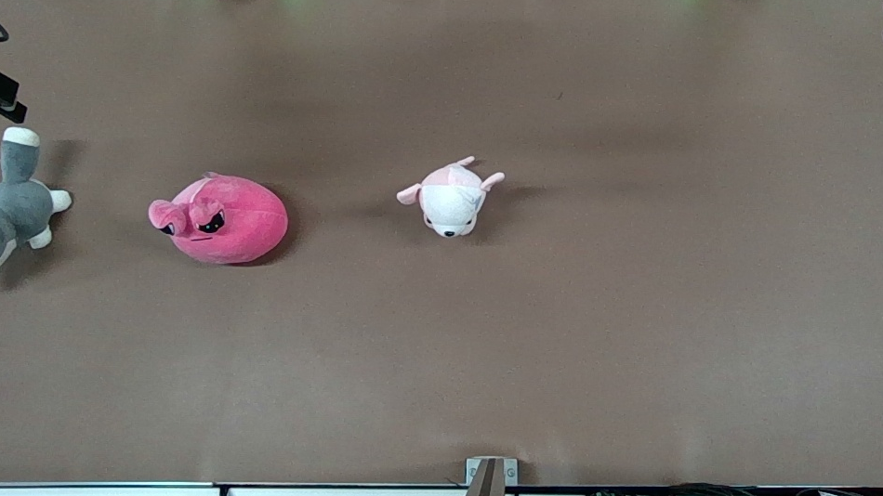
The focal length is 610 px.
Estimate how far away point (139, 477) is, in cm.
96.5
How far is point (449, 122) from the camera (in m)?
1.181
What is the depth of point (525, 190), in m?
1.129
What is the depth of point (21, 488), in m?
0.965
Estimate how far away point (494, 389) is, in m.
1.007
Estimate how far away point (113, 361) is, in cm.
103.2
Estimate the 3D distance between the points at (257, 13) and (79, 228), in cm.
53.4
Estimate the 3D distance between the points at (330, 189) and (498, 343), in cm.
41.7
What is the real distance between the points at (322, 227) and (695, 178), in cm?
68.8
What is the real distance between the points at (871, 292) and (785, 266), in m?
0.144
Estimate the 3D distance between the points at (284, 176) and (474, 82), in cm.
40.5
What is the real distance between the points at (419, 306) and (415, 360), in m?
0.091
